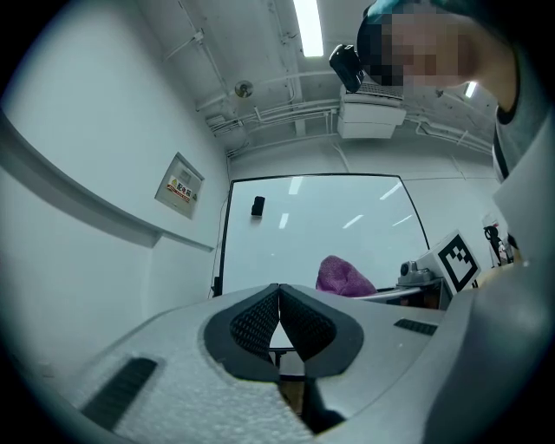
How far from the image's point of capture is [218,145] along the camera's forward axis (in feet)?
5.838

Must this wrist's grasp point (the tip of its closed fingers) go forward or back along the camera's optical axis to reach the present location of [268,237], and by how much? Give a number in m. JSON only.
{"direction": "forward", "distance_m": 0.519}

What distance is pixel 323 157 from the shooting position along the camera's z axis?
5.732ft

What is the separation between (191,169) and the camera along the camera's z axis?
1.268 m

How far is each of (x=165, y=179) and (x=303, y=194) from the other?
1.175 metres

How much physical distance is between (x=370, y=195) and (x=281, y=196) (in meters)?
0.544

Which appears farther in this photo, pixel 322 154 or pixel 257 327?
pixel 322 154

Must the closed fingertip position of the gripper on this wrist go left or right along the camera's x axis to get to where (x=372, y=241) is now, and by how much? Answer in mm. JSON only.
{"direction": "right", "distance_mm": 487}

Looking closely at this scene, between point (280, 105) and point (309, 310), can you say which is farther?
point (280, 105)

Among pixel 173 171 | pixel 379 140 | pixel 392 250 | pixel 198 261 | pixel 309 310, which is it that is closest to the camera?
pixel 309 310

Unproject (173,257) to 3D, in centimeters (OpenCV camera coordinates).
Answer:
(-91.1, 36.3, 97.8)

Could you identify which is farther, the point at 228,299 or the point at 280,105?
the point at 280,105

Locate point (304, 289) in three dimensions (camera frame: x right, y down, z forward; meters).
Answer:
(0.023, 0.057, 0.095)

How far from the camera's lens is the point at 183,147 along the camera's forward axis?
111.1 centimetres

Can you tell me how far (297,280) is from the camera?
0.535 m

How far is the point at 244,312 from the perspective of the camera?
62 millimetres

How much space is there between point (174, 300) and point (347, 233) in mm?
1448

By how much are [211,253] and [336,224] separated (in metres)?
1.429

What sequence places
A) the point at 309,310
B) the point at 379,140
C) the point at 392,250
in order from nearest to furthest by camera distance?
1. the point at 309,310
2. the point at 392,250
3. the point at 379,140

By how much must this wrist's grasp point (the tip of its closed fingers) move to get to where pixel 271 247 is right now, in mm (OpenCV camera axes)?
(-25, 87, 497)

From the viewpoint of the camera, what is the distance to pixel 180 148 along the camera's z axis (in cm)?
107.9

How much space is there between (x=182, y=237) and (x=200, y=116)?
1564 mm

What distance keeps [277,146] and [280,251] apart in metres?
1.887

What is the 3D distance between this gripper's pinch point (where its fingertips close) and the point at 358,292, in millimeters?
105

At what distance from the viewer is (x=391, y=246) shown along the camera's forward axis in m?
0.550

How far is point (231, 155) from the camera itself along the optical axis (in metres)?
2.010

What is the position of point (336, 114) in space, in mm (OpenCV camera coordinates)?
(897, -1503, 1519)
